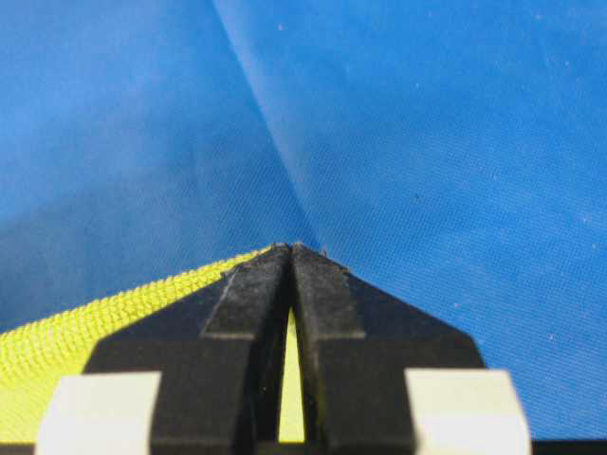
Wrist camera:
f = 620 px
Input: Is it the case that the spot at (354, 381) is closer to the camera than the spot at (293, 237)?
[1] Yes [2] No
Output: 1
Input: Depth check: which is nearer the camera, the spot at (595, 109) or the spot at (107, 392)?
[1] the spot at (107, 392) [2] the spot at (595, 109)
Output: 1
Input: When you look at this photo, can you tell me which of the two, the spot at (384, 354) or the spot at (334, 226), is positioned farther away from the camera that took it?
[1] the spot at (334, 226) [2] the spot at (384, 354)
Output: 1
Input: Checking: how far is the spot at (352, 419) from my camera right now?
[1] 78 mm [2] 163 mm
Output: 1
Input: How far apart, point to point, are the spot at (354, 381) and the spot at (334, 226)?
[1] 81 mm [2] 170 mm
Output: 2
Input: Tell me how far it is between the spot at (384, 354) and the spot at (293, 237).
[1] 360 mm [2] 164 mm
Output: 2
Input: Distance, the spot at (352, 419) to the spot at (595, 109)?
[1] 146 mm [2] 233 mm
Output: 2
